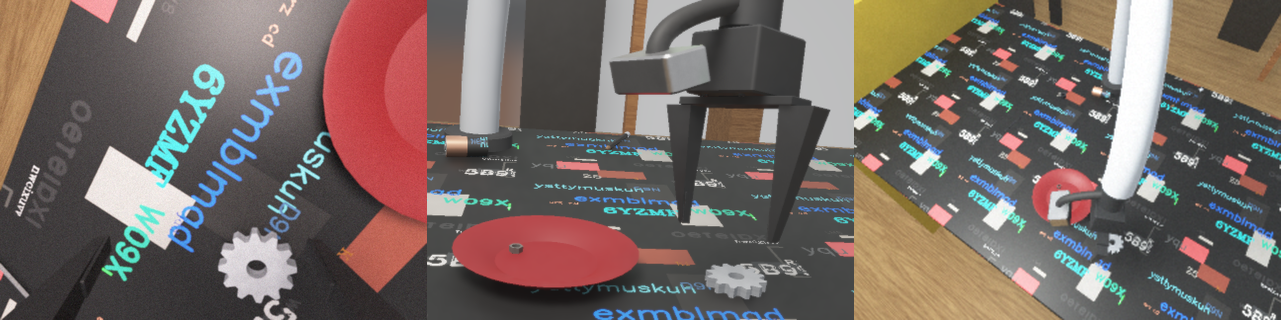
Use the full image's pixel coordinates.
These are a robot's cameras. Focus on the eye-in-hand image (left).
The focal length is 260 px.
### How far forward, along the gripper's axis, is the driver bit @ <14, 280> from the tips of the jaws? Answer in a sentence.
In the pointing direction, the distance still to close between the jaws and the driver bit @ <14, 280> is 6.9 centimeters.

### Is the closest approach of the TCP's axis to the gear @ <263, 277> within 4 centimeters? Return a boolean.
false

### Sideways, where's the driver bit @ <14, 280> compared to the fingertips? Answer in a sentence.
The TCP must translate sideways to align with the driver bit @ <14, 280>, by 15.2 centimeters left.

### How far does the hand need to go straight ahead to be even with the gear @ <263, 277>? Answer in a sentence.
For the fingertips to be even with the gear @ <263, 277>, the arm must advance 3.7 centimeters.

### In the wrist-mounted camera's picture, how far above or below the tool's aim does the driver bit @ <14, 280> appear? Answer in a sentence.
According to the wrist camera, the driver bit @ <14, 280> sits relative to the claw's center line at 9.3 centimeters down.

